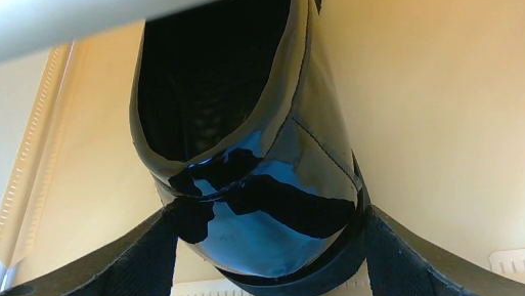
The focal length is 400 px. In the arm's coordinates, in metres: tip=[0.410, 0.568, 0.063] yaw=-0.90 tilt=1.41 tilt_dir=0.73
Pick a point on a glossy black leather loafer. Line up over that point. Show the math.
Glossy black leather loafer: pixel (273, 227)
Going straight down, the gripper lands at: (270, 215)
Gap right in the picture: about 0.008 m
Gap up in the picture: about -0.013 m
Picture right, in the arm's axes = (cos(yaw), sin(yaw)) = (cos(-0.90), sin(-0.90)) = (0.622, -0.783)
Picture up, in the arm's axes = (-sin(yaw), cos(yaw)) = (0.783, 0.622)
Move = gap right * picture right + gap up * picture up = 0.008 * (0.622, -0.783) + (-0.013) * (0.783, 0.622) = (-0.005, -0.014) m
Target = tip + move = (0.410, 0.568) + (-0.005, -0.014) = (0.405, 0.554) m
Length of the move = sqrt((-0.005)^2 + (-0.014)^2) = 0.015 m
Lined up before the move (within 0.02 m)? 0.015 < 0.02, so yes
